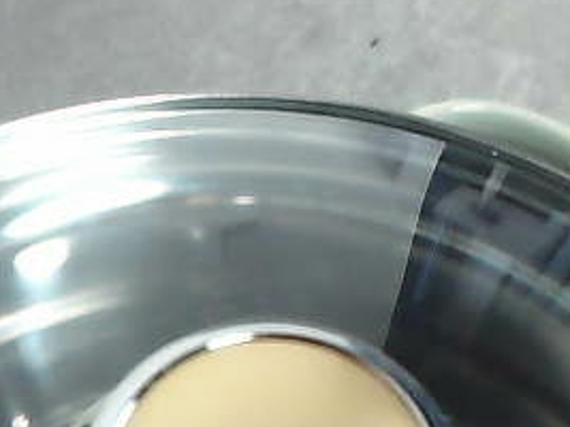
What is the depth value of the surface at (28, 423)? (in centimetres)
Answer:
About 18.6 cm
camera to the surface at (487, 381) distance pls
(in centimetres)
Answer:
About 19.5 cm
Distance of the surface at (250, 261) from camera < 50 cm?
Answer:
Yes
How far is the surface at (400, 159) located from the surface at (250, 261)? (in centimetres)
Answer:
About 4.0 cm
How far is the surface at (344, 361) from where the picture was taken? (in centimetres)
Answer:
About 11.2 cm
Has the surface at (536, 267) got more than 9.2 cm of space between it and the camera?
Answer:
Yes
